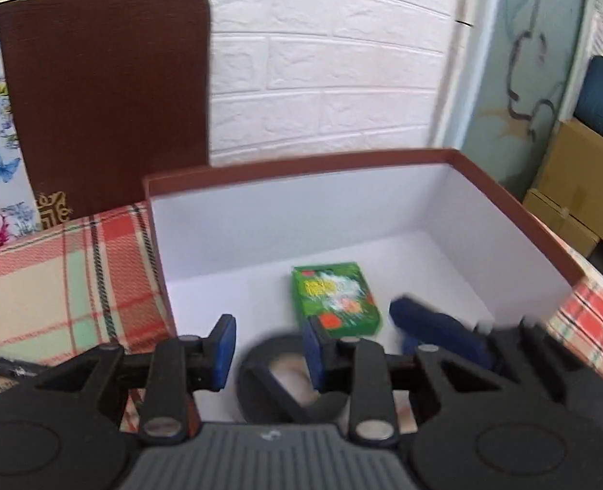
1. How far is the open box seen at (515, 209) located from the brown board seen at (104, 107)?
0.374 meters
2. What is the depth value of the spot at (388, 374)?
0.083 meters
3. How far off is the open box seen at (515, 209) from whoever took this picture?
0.261 meters
4. Tell me how far into the scene the brown board seen at (104, 107) sits, measured from the camera.
0.281 meters
5. Can you tell how far the green carton seen at (334, 297) is from the camera?
0.271 meters
6. If I'm looking through this camera, how far away is the spot at (396, 265)?
0.327 meters
